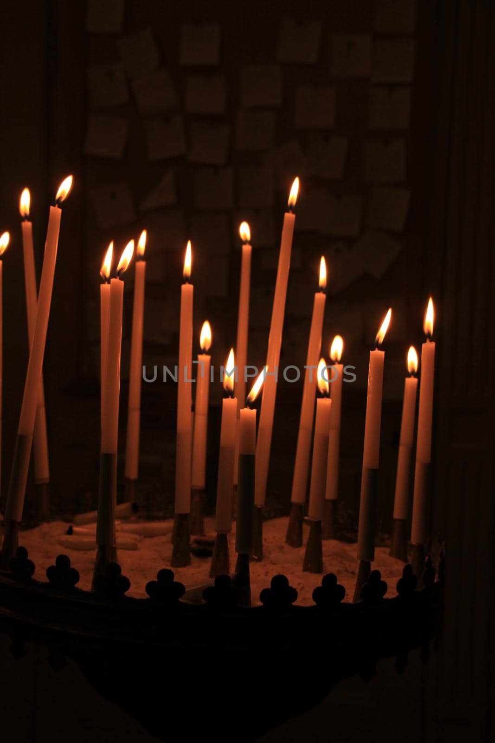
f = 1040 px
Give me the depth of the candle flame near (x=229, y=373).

approximately 61.0 cm

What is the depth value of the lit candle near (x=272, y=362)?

approximately 71.3 cm

